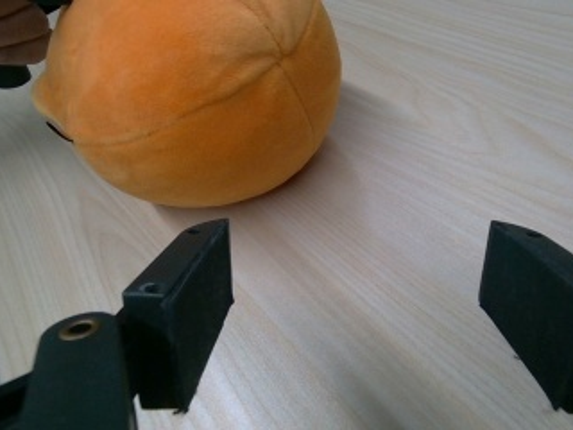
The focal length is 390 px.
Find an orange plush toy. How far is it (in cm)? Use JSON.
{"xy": [188, 86], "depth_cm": 13.5}
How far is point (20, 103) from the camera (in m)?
0.337
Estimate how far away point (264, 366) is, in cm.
14.9
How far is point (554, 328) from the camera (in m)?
0.072
